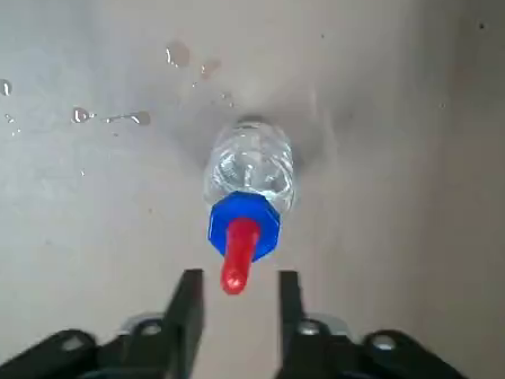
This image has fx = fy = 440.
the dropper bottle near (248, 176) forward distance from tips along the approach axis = 0.08 metres.
